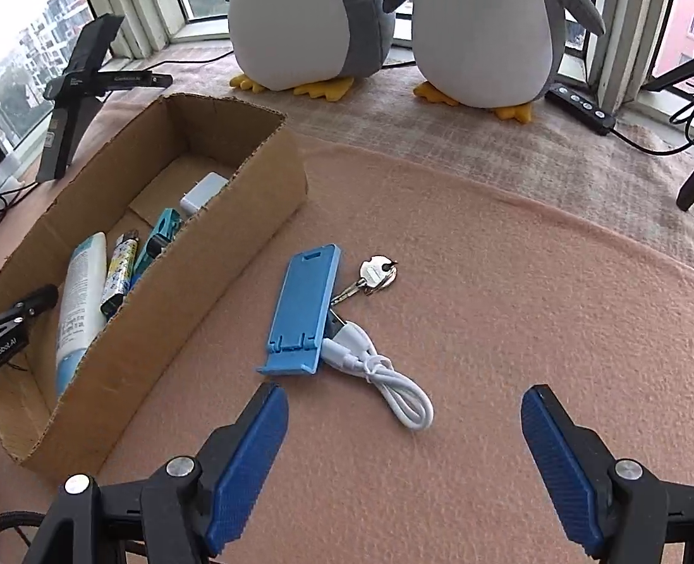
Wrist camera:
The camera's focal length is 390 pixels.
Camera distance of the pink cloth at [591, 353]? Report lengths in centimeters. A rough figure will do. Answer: The depth is 17 centimeters.
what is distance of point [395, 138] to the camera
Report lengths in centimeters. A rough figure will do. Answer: Maybe 29 centimeters.
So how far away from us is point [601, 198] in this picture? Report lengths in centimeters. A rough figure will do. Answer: I'd say 22 centimeters.
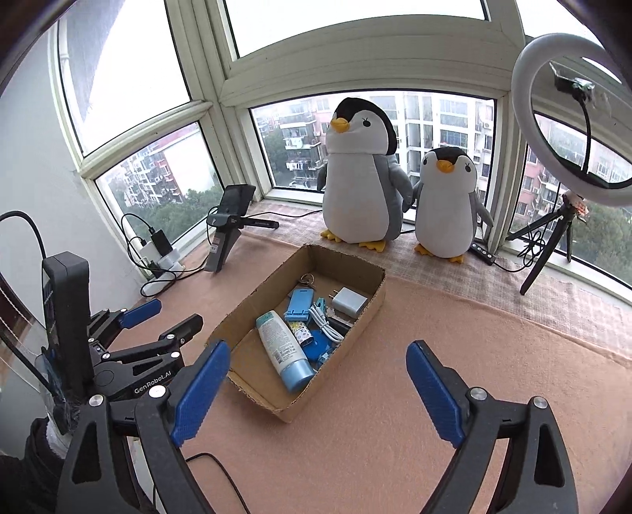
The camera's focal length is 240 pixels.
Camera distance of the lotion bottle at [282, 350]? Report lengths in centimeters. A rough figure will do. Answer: The depth is 33 centimeters.
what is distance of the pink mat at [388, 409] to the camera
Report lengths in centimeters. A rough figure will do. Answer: Maybe 27 centimeters.
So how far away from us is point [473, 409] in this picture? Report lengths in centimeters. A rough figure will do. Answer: I'd say 6 centimeters.
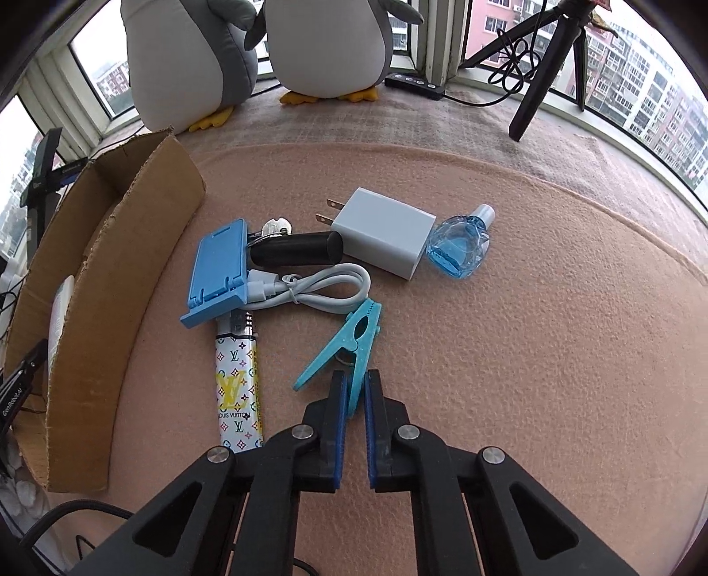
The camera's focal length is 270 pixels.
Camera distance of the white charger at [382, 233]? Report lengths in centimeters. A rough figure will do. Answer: The depth is 13 centimeters.
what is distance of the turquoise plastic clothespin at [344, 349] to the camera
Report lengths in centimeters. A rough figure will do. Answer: Maybe 12 centimeters.
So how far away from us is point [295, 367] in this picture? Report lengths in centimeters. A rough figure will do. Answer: I'd say 13 centimeters.
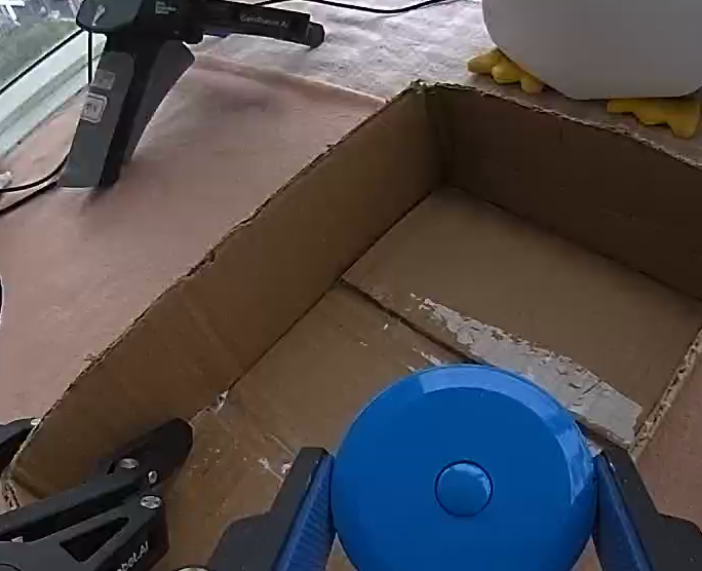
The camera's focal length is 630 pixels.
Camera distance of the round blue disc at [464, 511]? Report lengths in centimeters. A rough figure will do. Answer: The depth is 10 centimeters.
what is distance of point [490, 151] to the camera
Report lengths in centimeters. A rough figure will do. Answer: Maybe 29 centimeters.
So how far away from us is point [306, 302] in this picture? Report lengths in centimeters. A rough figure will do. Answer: I'd say 29 centimeters.
